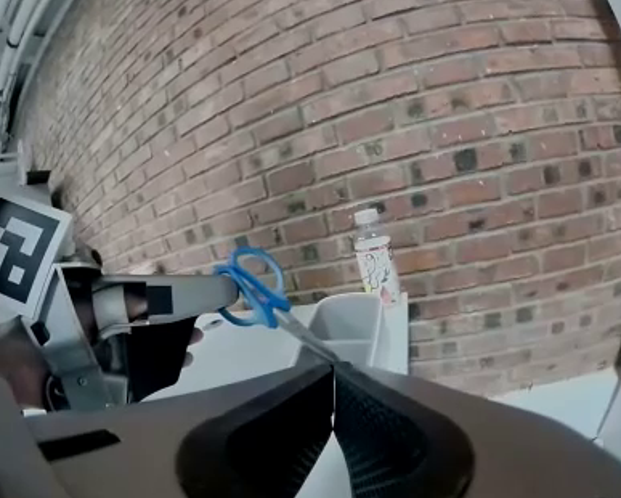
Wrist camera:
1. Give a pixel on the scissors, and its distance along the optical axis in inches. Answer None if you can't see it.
(249,286), 8.5 inches
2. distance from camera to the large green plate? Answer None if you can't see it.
None
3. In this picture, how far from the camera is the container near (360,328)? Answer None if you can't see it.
Roughly 12.4 inches.
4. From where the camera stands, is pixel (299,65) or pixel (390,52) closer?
Pixel (390,52) is closer to the camera.
